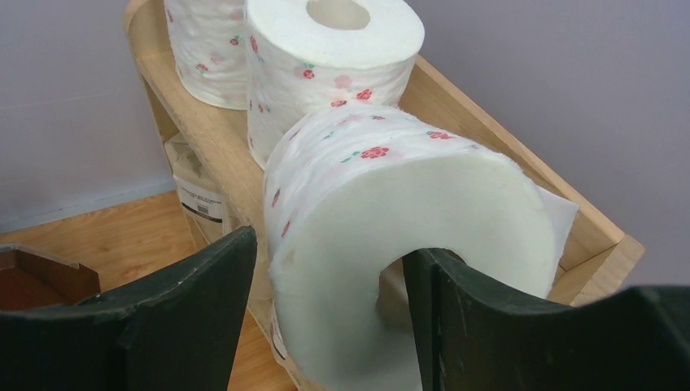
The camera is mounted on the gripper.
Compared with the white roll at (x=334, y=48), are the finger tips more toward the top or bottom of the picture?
bottom

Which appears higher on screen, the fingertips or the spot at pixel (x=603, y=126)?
the spot at pixel (x=603, y=126)

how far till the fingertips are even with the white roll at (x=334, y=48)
3.9 inches

